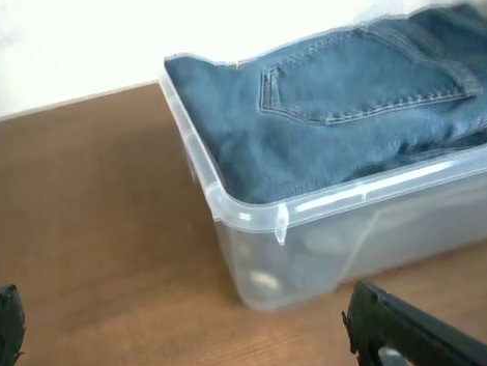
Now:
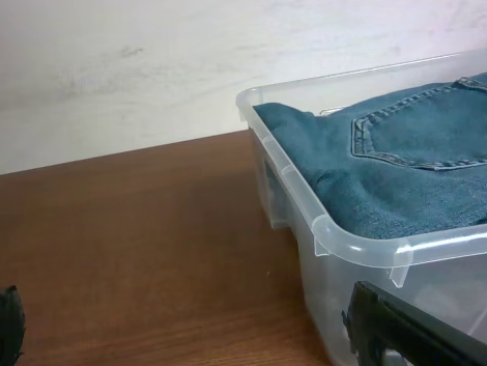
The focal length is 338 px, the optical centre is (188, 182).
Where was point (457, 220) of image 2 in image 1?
[334, 175]
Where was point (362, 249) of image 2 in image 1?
[248, 215]
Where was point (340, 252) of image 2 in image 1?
[230, 219]
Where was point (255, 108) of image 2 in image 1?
[166, 64]
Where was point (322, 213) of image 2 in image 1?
[215, 180]
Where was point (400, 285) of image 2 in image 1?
[282, 243]
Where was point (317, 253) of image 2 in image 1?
[214, 218]
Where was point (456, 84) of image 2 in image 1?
[356, 31]
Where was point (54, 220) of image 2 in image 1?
out of view
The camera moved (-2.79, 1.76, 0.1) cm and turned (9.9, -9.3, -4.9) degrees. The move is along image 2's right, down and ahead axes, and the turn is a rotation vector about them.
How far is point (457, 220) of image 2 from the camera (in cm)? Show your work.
Match in image 1: (334, 175)
Lens distortion: small
With the camera's turn undone = (334, 175) rotated by (-9.9, 9.3, 4.9) degrees = (405, 252)
Disparity in x = 405 - 457 = -52 px
Pixels from centre = 405 - 188 = 217 px
Depth = (focal length × move right - pixels from centre × move ahead) / disparity = (338 × (-2.79) - 217 × 0.1) / (-52) = (-943.02 - 21.7) / (-52) = -964.72 / (-52) = 18.6 cm
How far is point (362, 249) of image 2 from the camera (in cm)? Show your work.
Match in image 1: (248, 215)
Lens distortion: small
With the camera's turn undone = (248, 215) rotated by (-9.9, 9.3, 4.9) degrees = (304, 286)
Disparity in x = 304 - 362 = -58 px
Pixels from centre = 304 - 188 = 116 px
Depth = (focal length × move right - pixels from centre × move ahead) / disparity = (338 × (-2.79) - 116 × 0.1) / (-58) = (-943.02 - 11.6) / (-58) = -954.62 / (-58) = 16.5 cm
